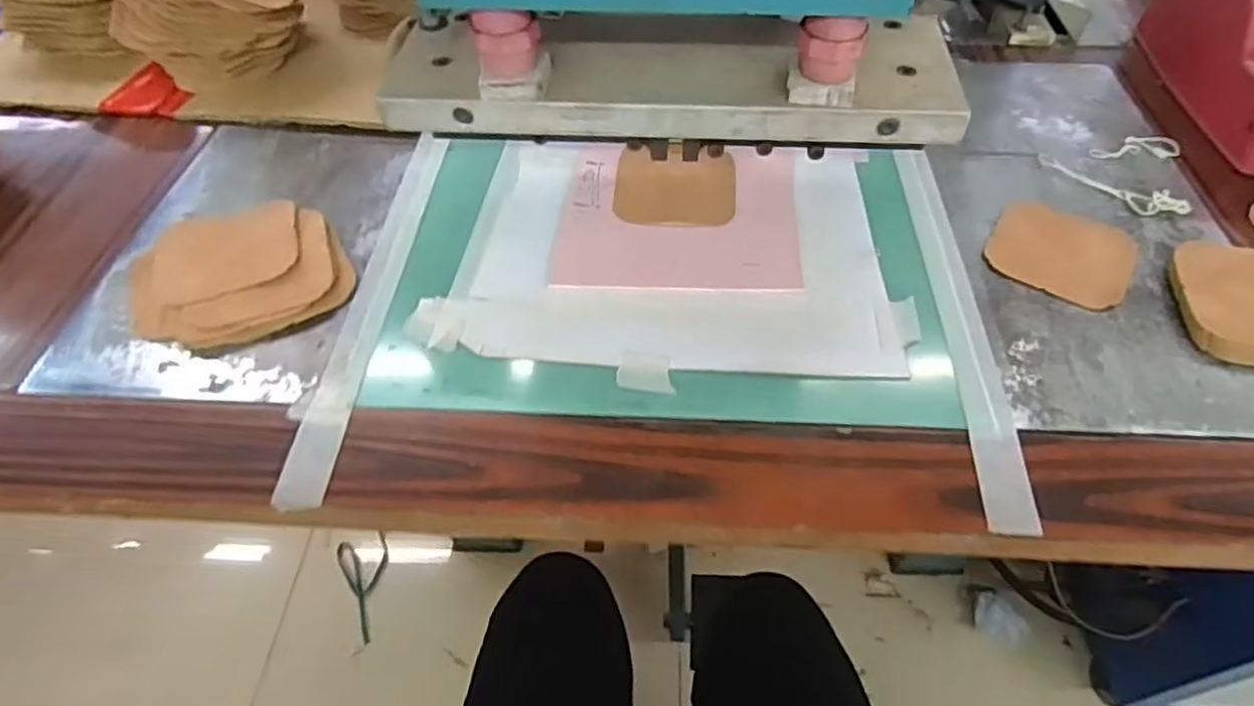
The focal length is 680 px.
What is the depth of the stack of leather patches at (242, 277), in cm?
40.1
